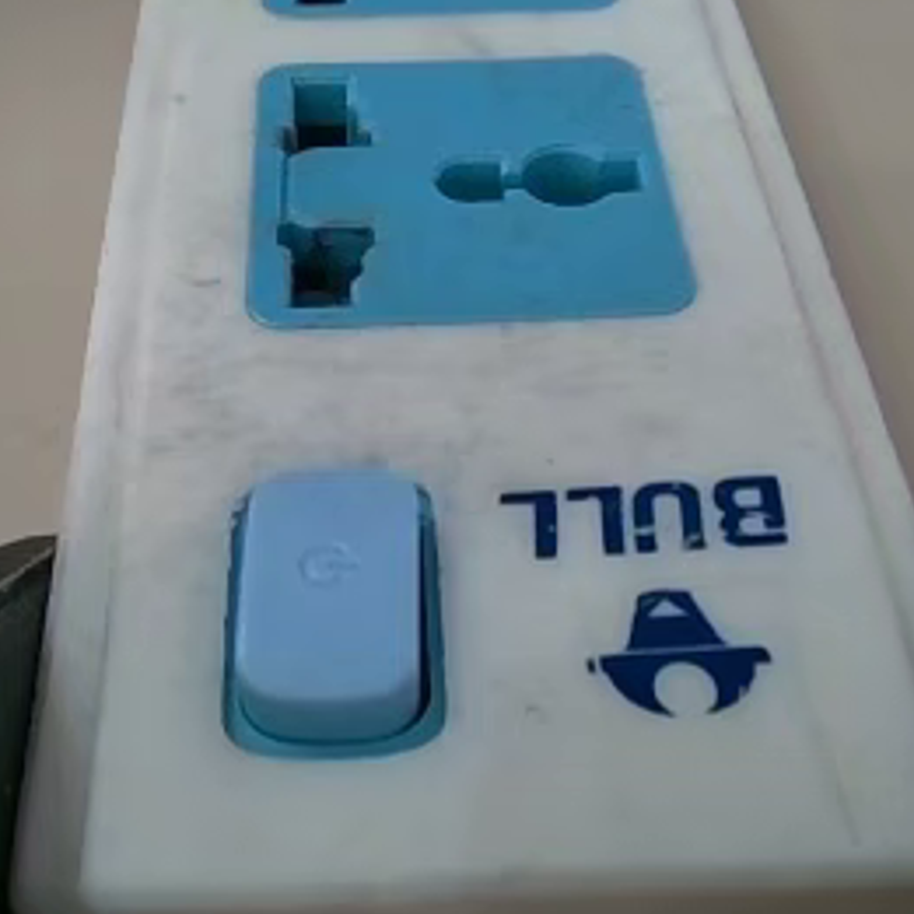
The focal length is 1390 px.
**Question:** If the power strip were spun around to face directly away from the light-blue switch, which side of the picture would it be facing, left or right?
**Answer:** Right

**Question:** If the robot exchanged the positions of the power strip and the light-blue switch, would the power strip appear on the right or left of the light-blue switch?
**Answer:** Left

